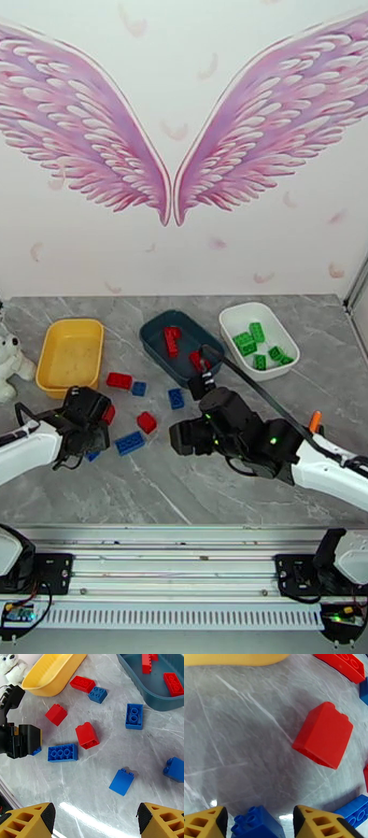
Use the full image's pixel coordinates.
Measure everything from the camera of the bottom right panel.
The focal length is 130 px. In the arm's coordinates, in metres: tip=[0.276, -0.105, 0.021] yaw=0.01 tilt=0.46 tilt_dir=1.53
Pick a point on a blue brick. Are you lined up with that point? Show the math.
Blue brick: pixel (257, 825)
Where the gripper would land: (263, 811)
Error right in the picture ~ -0.006 m
Error up in the picture ~ -0.006 m
Picture right, in the arm's axes = (cos(yaw), sin(yaw)) = (cos(0.01), sin(0.01)) = (1.000, 0.010)
Picture up, in the arm's axes = (-sin(yaw), cos(yaw)) = (-0.010, 1.000)
Move = error right * picture right + error up * picture up = -0.006 * (1.000, 0.010) + (-0.006) * (-0.010, 1.000) = (-0.006, -0.006) m
New position = tip + move = (0.276, -0.105) + (-0.006, -0.006) = (0.270, -0.111) m
Length of the move = sqrt((-0.006)**2 + (-0.006)**2) = 0.008 m
Lined up (within 0.02 m)? 0.008 < 0.02, so yes
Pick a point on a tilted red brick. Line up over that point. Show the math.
Tilted red brick: pixel (323, 735)
Where the gripper would land: (263, 811)
Error right in the picture ~ 0.039 m
Error up in the picture ~ 0.058 m
Picture right, in the arm's axes = (cos(yaw), sin(yaw)) = (cos(0.01), sin(0.01)) = (1.000, 0.010)
Picture up, in the arm's axes = (-sin(yaw), cos(yaw)) = (-0.010, 1.000)
Move = error right * picture right + error up * picture up = 0.039 * (1.000, 0.010) + 0.058 * (-0.010, 1.000) = (0.038, 0.058) m
New position = tip + move = (0.276, -0.105) + (0.038, 0.058) = (0.314, -0.047) m
Length of the move = sqrt(0.038**2 + 0.058**2) = 0.069 m
Lined up before the move (within 0.02 m)? 0.069 >= 0.02, so no
